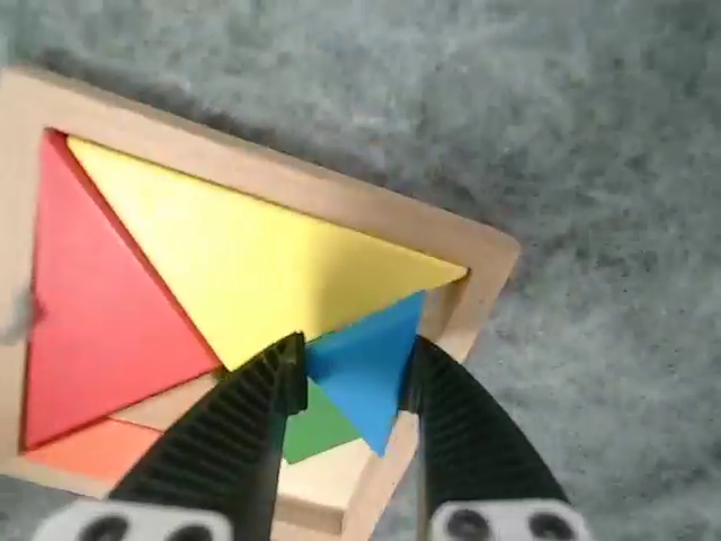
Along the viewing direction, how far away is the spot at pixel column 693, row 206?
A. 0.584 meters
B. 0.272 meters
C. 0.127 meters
C.
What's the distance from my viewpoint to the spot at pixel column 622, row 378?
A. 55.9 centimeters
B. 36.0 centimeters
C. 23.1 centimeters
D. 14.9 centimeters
D.
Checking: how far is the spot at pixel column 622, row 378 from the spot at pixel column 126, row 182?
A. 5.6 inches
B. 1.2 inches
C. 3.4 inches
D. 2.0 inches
A.
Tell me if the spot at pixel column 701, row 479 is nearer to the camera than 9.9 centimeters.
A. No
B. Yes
A.
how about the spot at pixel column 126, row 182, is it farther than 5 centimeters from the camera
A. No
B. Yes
B.
